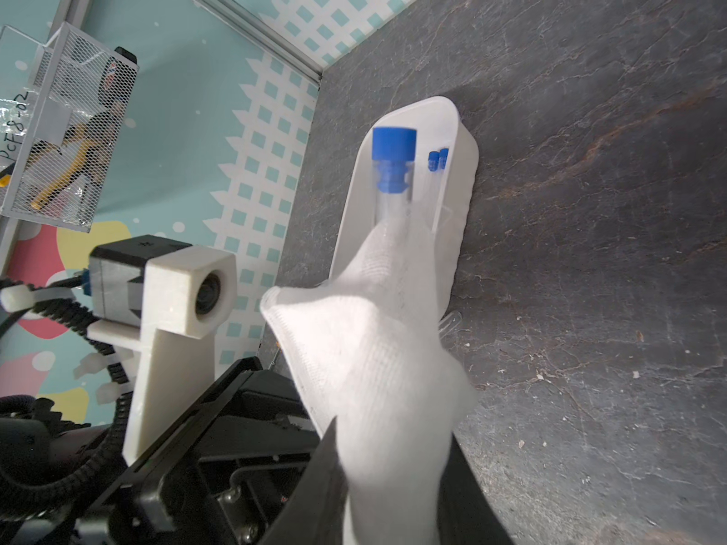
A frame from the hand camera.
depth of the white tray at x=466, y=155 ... 31 centimetres
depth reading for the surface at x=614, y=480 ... 20 centimetres
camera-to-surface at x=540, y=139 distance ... 29 centimetres
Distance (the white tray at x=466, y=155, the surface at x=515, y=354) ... 19 centimetres
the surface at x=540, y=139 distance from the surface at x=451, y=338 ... 21 centimetres
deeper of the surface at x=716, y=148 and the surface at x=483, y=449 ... The surface at x=483, y=449
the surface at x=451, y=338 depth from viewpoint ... 33 centimetres
